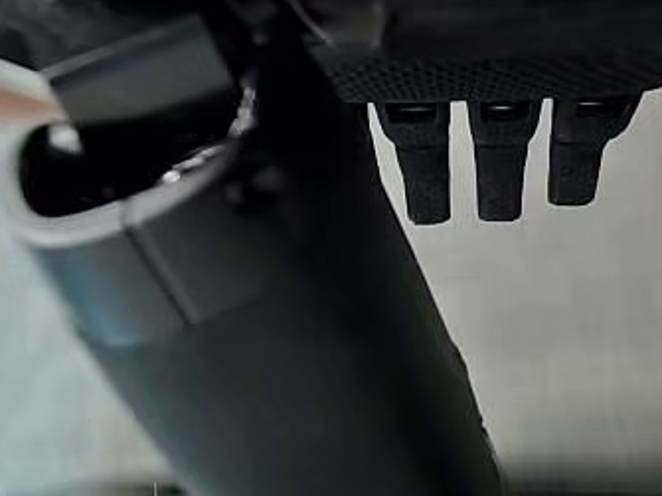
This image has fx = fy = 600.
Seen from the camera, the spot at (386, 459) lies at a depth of 0.069 metres.
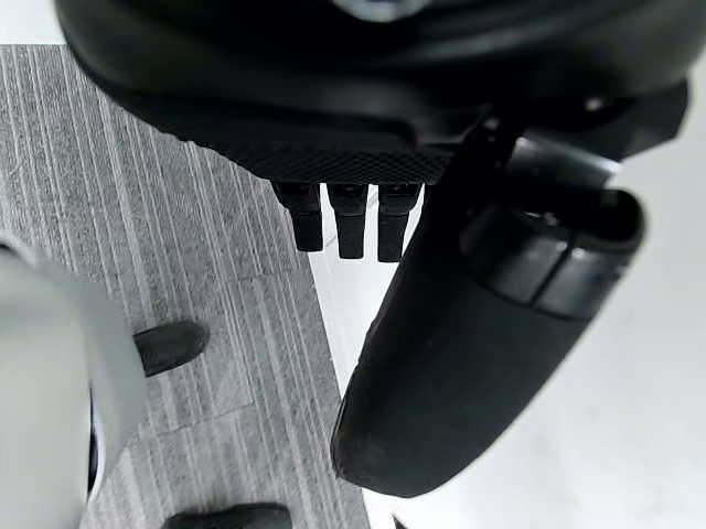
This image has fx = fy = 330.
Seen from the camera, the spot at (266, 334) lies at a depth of 0.605 metres.
